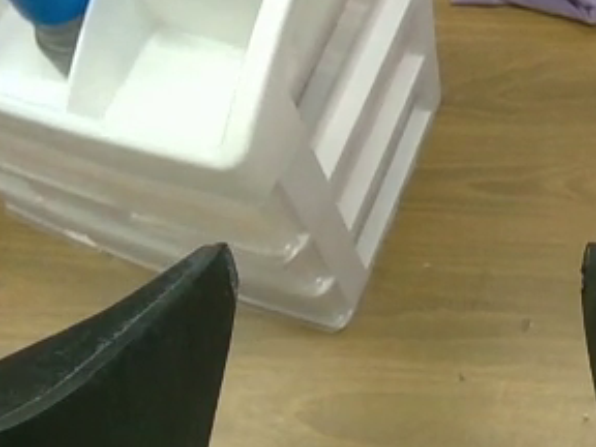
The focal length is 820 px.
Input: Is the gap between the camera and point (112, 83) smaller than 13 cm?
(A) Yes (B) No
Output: (B)
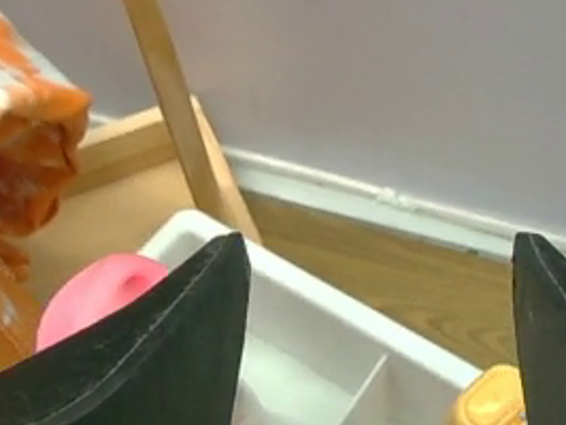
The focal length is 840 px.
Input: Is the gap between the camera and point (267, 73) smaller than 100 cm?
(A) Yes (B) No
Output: (A)
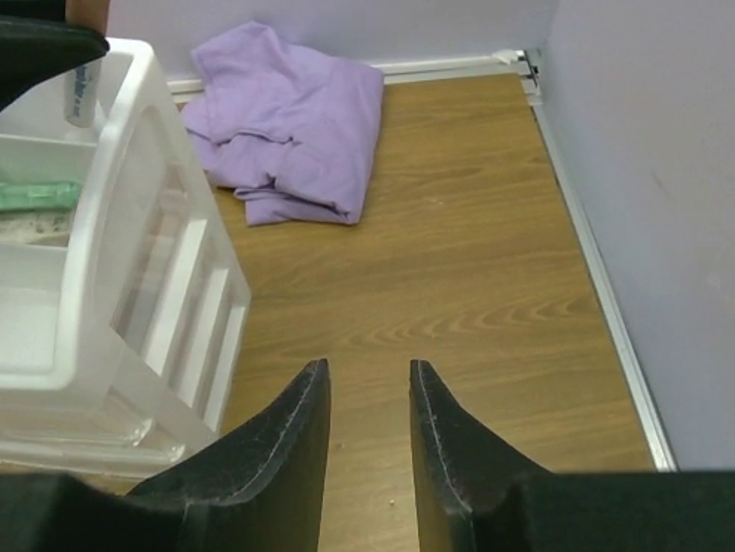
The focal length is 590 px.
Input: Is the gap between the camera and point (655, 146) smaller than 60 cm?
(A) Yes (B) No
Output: (A)
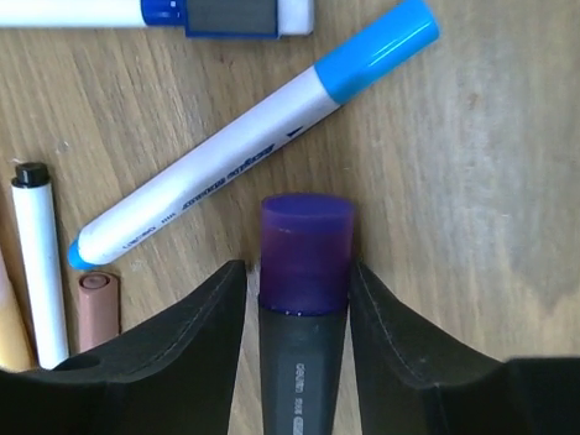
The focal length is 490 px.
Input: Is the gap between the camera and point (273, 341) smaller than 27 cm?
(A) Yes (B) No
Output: (A)
